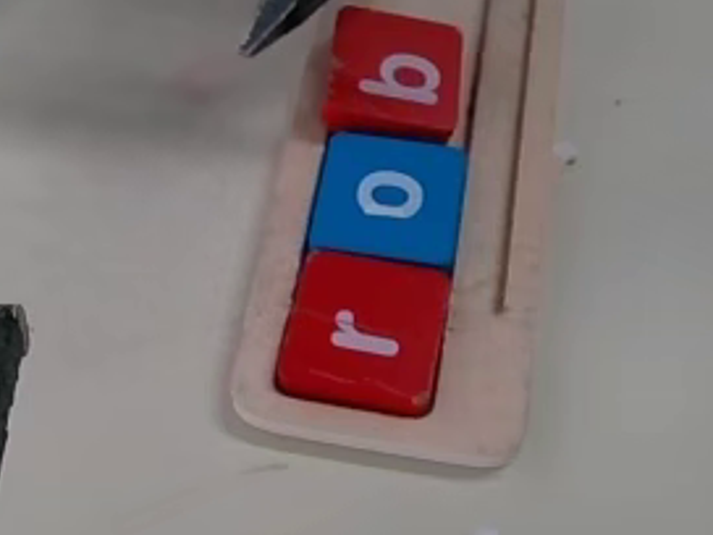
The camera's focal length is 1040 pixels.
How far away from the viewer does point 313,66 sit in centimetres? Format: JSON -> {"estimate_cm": 24}
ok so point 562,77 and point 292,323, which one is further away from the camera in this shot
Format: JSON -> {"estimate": "point 562,77"}
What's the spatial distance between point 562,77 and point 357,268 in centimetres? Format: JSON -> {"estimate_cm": 7}
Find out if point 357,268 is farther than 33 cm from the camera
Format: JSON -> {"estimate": false}
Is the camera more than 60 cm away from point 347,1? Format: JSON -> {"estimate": false}
